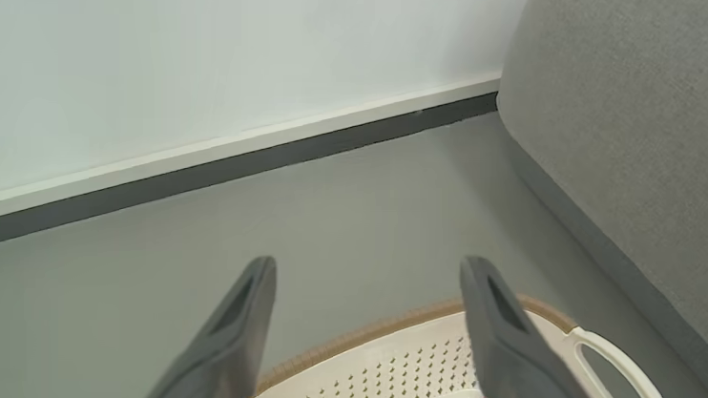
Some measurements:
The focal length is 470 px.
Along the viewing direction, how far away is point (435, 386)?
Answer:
16.5 inches.
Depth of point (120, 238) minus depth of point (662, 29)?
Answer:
7.5 inches.
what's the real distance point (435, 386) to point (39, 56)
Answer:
19.3 inches.
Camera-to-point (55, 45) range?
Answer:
18.0 inches.
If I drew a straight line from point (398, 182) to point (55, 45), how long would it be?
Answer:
16.3 inches.
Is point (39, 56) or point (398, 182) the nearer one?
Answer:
Point (39, 56).
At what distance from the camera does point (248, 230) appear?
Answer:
23.0 inches.
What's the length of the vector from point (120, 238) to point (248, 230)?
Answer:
6.1 inches.
